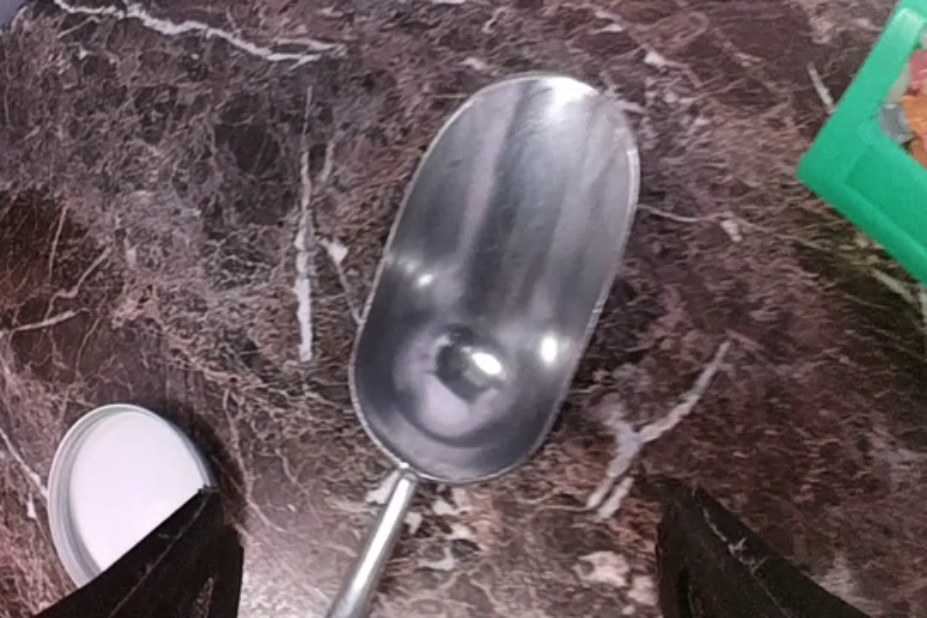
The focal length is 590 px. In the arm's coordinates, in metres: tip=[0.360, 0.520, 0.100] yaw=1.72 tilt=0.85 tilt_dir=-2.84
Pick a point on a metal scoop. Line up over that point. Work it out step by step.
Metal scoop: at (506, 243)
Going straight down, the gripper lands at: (495, 493)
Offset right in the image ~ 0.008 m
Offset up in the image ~ 0.068 m
Image right, in the arm's axes = (cos(yaw), sin(yaw)) = (cos(1.72), sin(1.72)) = (-0.149, 0.989)
Image up, in the arm's axes = (-sin(yaw), cos(yaw)) = (-0.989, -0.149)
Move = offset right * image right + offset up * image up = 0.008 * (-0.149, 0.989) + 0.068 * (-0.989, -0.149) = (-0.068, -0.002) m
Goal = tip + move = (0.360, 0.520) + (-0.068, -0.002) = (0.292, 0.518) m
Length of the move = sqrt((-0.068)**2 + (-0.002)**2) = 0.068 m
Lined up already (within 0.02 m)? 0.068 >= 0.02, so no
